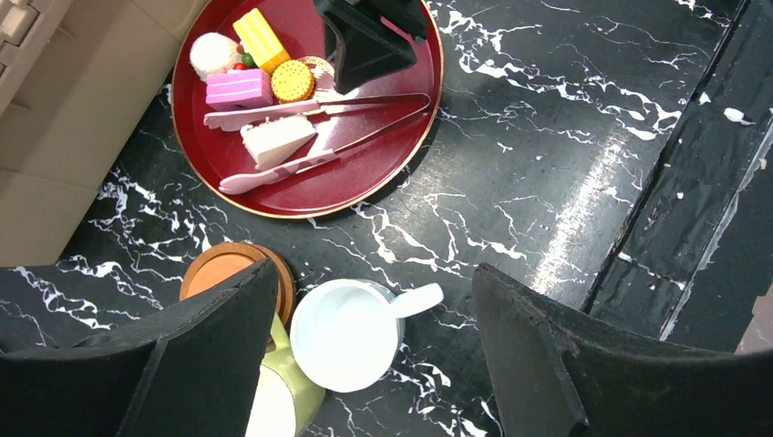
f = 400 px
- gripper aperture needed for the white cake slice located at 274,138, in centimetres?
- 4.0cm
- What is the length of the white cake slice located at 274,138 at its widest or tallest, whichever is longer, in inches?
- 2.9in
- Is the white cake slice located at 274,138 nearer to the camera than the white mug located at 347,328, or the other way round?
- the white mug
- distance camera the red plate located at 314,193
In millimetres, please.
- 419mm
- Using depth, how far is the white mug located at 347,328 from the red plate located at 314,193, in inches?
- 6.3in
